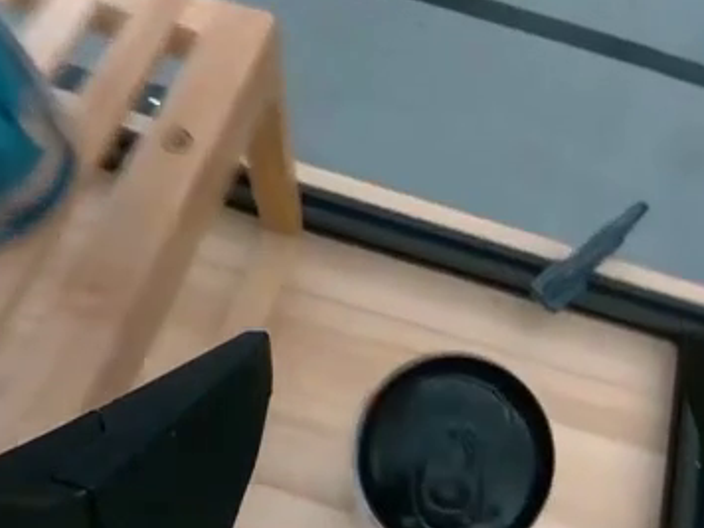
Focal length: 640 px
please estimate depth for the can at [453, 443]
18 centimetres
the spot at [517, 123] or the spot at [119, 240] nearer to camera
the spot at [119, 240]
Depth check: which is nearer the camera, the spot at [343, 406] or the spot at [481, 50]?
the spot at [343, 406]
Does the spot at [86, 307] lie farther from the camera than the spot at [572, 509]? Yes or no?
no
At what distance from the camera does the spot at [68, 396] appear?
17 centimetres
